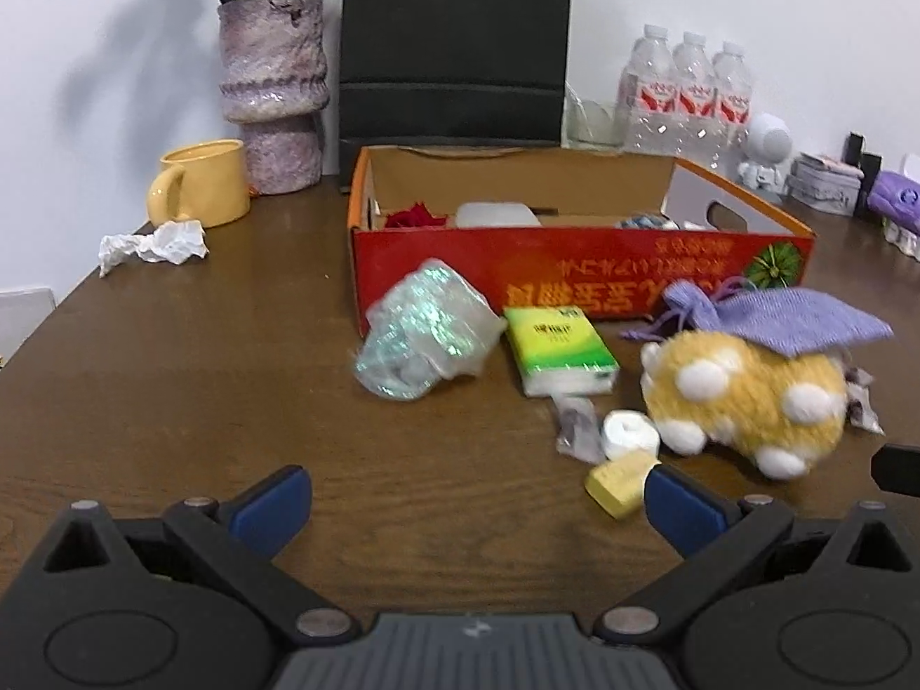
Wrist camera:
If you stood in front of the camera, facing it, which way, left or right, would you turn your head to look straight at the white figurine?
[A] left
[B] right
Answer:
A
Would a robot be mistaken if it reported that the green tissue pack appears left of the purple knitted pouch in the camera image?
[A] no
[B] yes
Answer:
A
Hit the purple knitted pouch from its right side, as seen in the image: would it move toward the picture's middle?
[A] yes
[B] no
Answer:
A
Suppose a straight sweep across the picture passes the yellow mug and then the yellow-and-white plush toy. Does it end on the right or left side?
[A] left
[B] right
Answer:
B
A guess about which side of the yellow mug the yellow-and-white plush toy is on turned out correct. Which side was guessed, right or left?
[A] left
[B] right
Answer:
B
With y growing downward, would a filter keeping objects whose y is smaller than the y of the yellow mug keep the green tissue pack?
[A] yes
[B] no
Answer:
B
